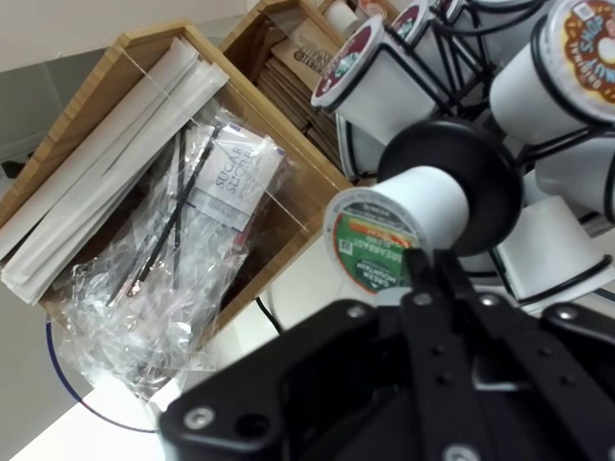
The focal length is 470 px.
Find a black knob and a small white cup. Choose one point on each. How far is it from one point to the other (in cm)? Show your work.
Black knob: at (483, 167), depth: about 19.1 cm
Small white cup: at (400, 225), depth: about 16.5 cm
Offset in the image plane: about 4.4 cm
Depth offset = 19.1 - 16.5 = 2.6 cm
Distance = sqrt(offset in the image plane^2 + depth offset^2) = sqrt(4.4^2 + 2.6^2) = 5.1 cm
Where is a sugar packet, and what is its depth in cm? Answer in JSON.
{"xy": [236, 173], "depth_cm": 31.5}
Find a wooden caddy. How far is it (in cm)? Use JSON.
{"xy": [316, 182], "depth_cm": 31.6}
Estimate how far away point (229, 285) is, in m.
0.328
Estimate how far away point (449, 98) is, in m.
0.224
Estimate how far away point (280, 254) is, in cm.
29.0
